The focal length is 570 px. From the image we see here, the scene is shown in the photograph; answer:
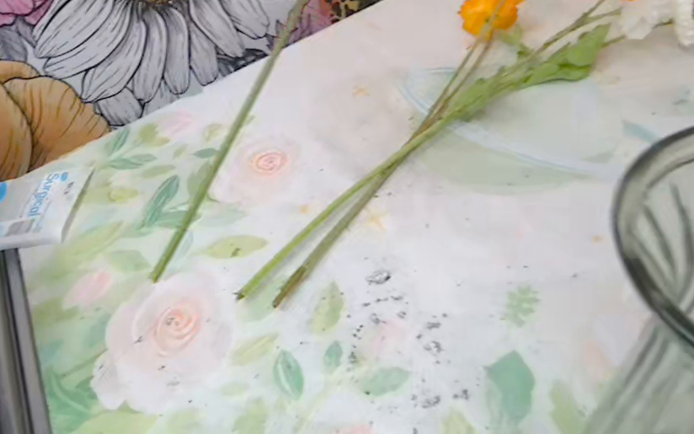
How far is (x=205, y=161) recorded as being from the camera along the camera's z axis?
586 mm

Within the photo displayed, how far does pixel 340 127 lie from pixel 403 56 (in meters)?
0.133

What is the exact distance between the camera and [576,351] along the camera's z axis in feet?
1.239

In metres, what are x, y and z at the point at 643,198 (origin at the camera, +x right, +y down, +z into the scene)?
(0.095, -0.006, 0.178)

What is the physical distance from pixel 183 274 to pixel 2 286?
17.0 cm

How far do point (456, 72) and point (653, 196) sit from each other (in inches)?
16.38

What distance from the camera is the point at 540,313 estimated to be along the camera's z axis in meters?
0.401

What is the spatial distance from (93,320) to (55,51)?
1.061ft

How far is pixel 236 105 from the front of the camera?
64.2 cm

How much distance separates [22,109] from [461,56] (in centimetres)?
50.5

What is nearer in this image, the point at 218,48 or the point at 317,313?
the point at 317,313

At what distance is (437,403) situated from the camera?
375 millimetres

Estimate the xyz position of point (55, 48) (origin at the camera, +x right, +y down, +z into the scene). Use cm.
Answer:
(-32.8, -18.0, 63.2)

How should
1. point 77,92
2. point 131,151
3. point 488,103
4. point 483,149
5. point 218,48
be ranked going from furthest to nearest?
point 218,48, point 77,92, point 131,151, point 488,103, point 483,149

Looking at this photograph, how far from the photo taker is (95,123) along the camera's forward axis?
0.701 meters

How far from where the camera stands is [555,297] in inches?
15.99

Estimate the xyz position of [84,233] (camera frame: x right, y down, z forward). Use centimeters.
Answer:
(-24.6, 1.2, 54.7)

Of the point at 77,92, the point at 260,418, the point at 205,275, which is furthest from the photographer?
the point at 77,92

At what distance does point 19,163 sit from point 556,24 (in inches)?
25.68

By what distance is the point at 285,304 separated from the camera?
0.448 m

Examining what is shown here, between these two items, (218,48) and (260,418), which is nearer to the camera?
(260,418)

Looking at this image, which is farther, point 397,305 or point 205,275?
point 205,275

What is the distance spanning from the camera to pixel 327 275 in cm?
46.0
